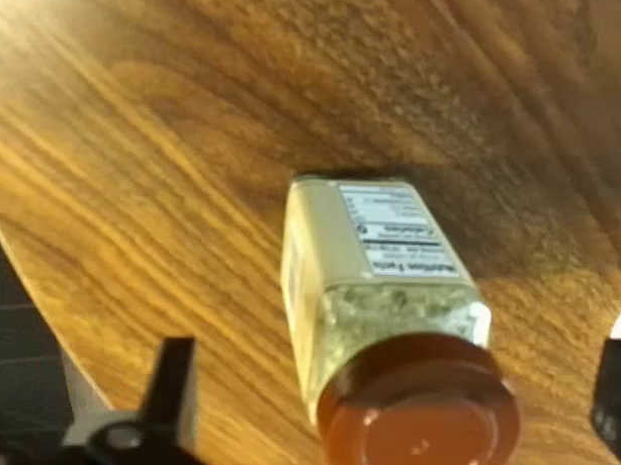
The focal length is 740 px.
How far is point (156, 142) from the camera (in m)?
0.23
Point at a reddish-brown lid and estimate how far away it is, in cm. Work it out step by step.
Position in the image: (418, 414)
Endpoints: (324, 450), (507, 389)
Size in pixels = √((507 − 324)² + (450 − 389)²) = 193 px
Real size ≈ 4.2 cm
Depth = focal length × real size / size in pixels = 740 × 4.2 / 193 = 16.1 cm
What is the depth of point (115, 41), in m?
0.22
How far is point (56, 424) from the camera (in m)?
1.71
